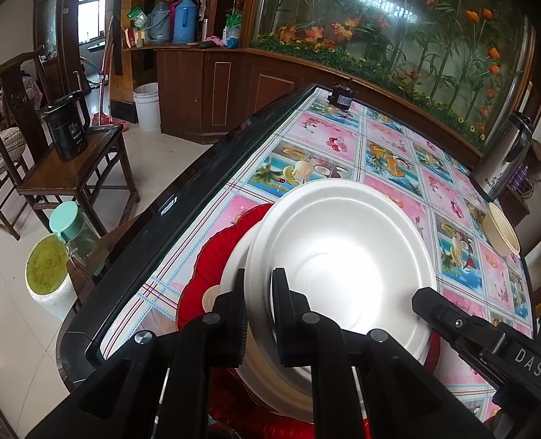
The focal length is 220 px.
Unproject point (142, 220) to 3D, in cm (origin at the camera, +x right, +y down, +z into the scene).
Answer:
(-13.1, 0.2, 20.4)

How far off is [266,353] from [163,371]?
45 mm

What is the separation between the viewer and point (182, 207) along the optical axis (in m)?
0.218

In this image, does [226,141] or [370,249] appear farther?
[226,141]

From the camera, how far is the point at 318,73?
1065 millimetres

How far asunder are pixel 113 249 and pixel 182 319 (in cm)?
13.2

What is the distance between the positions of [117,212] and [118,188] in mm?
148

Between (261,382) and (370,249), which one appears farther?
(370,249)

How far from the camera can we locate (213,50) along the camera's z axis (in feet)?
3.324

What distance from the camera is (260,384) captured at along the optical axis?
0.082 m

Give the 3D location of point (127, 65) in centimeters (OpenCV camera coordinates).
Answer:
(-118.0, -129.6, 123.7)

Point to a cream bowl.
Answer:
(501, 230)

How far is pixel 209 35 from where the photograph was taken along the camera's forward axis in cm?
103.9

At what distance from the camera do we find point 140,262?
169mm

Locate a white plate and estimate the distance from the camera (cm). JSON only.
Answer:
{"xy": [340, 255], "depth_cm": 15.1}

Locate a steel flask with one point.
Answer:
[503, 154]

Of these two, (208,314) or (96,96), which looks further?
(96,96)

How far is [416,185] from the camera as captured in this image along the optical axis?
1.144ft

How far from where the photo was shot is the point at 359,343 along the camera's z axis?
7.0 centimetres

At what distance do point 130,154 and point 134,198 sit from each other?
1.781 feet
